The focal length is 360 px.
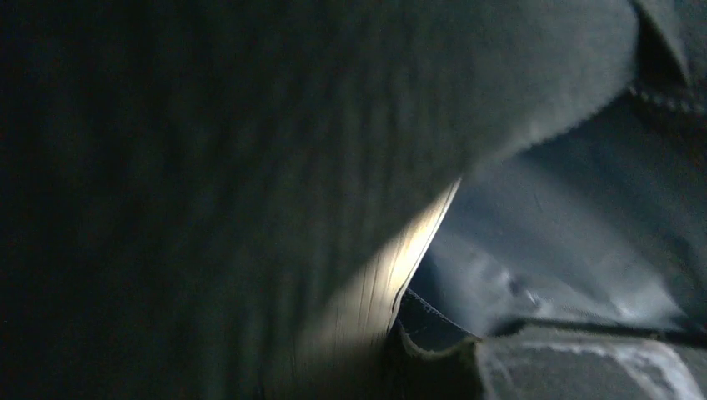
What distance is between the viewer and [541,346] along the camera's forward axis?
33 millimetres
